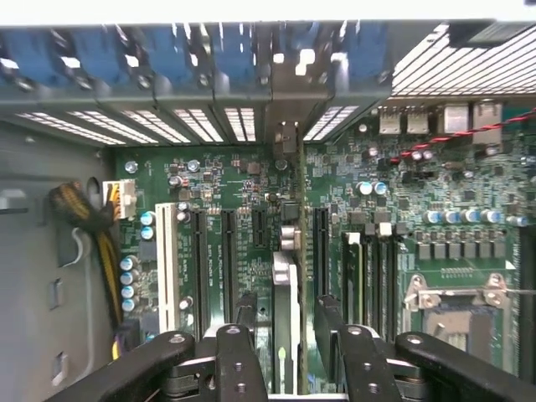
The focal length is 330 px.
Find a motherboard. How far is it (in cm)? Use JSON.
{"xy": [389, 225], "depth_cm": 20.8}
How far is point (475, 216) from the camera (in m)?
0.22
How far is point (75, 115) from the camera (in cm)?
13.1
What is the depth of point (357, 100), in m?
0.12
